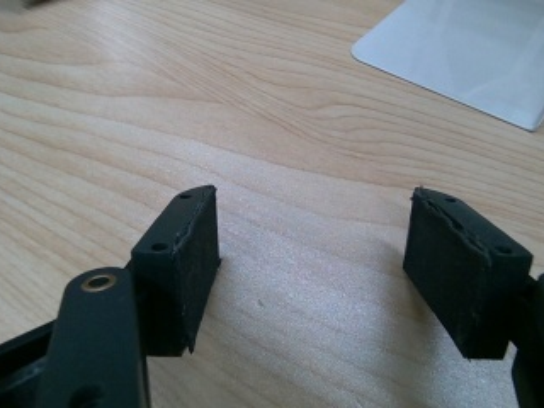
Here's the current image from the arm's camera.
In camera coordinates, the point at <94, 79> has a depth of 15.9 centimeters.
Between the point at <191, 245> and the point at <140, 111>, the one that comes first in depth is the point at <191, 245>.
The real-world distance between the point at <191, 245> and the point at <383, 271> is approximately 5.9 centimeters.
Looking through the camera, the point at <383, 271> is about 10.6 centimeters away.
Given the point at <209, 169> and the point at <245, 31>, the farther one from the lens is the point at <245, 31>.
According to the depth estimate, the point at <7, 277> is 10.6 centimeters from the camera.
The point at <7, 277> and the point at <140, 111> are 7.4 centimeters apart.
